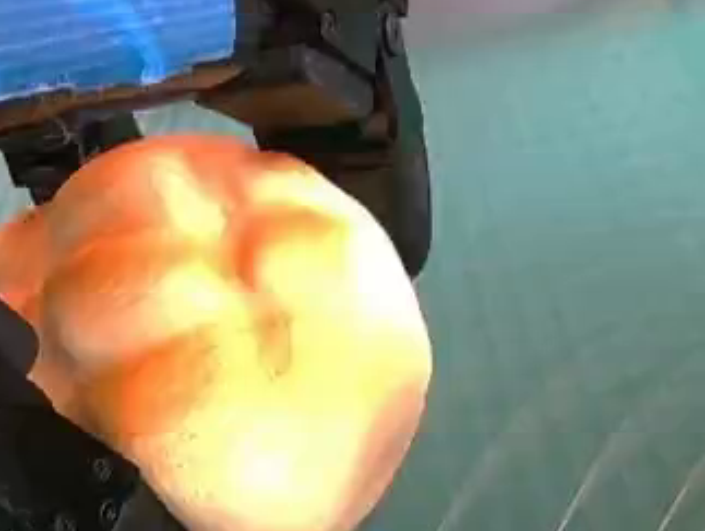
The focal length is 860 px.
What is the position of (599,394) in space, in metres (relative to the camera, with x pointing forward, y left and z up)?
(0.235, -0.063, -0.033)

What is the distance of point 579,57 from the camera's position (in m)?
0.384

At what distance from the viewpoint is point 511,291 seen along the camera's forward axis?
0.271 meters

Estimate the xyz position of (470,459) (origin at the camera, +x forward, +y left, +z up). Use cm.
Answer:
(22.3, -2.8, -4.8)

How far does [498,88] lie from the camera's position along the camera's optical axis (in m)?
0.373

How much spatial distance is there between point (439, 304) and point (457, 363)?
26 mm

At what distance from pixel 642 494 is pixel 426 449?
50mm

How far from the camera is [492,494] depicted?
0.214m

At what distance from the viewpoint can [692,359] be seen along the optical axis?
0.240 meters

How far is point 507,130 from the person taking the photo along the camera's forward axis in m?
0.346

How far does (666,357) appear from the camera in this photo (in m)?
0.242

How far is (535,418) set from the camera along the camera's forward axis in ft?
0.758

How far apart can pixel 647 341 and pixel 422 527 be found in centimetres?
8.4

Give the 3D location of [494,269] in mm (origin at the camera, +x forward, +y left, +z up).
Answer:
(279, -43, -1)

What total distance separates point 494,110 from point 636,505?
19.1 cm

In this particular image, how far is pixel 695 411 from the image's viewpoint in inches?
8.92
